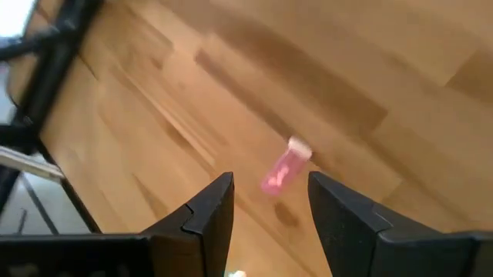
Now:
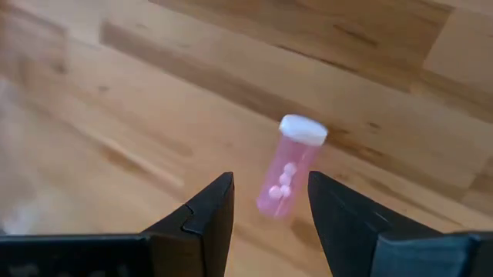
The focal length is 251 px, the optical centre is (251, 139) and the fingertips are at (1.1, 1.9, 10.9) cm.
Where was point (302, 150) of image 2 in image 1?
[295, 161]
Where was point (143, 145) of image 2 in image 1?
[197, 130]
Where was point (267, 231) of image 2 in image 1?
[261, 207]
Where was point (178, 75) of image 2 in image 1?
[234, 95]
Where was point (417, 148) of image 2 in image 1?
[357, 177]
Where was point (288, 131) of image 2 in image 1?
[291, 147]
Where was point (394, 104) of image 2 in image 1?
[351, 149]
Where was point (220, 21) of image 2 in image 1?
[268, 74]
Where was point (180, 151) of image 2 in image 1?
[219, 141]
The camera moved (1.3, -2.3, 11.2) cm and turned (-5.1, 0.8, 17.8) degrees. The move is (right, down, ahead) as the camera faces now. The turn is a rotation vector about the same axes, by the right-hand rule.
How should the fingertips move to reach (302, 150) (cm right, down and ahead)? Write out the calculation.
Same point in image 1: (295, 161)
Lens distortion: small
Corrected for the turn = (295, 161) rotated by (5.1, -0.8, -17.8) degrees = (293, 125)
Parallax in y = 125 - 150 = -25 px
Pixels from centre = 125 - 139 = -14 px
Depth = (focal length · move down - pixels from centre · move ahead) / parallax = (251 · (-2.3) - (-14) · 11.2) / (-25) = (-577.3 - (-156.8)) / (-25) = -420.5 / (-25) = 16.8 cm
Right of the camera = (x - centre x) · depth / focal length = (302 - 251) · 16.8 / 251 = 3.4 cm
Down from the camera = (y - centre y) · depth / focal length = (150 - 139) · 16.8 / 251 = 0.7 cm
Offset = (right, down, depth) - fingertips = (3.4, 0.7, 16.8) - (1.1, 1.9, 10.9) = (2.3, -1.2, 5.9) cm
Between the fingers? no
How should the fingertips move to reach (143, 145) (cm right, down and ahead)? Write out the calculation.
Same point in image 1: (197, 130)
Lens distortion: small
Corrected for the turn = (197, 130) rotated by (5.1, -0.8, -17.8) degrees = (190, 125)
Parallax in x = 190 - 143 = 47 px
Pixels from centre = 190 - 251 = -61 px
Depth = (focal length · move right - pixels from centre · move ahead) / parallax = (251 · 1.3 - (-61) · 11.2) / 47 = (326.3 - (-683.2)) / 47 = 1009.5 / 47 = 21.5 cm
Right of the camera = (x - centre x) · depth / focal length = (143 - 251) · 21.5 / 251 = -9.3 cm
Down from the camera = (y - centre y) · depth / focal length = (145 - 139) · 21.5 / 251 = 0.5 cm
Offset = (right, down, depth) - fingertips = (-9.3, 0.5, 21.5) - (1.1, 1.9, 10.9) = (-10.4, -1.4, 10.6) cm
Between the fingers? no
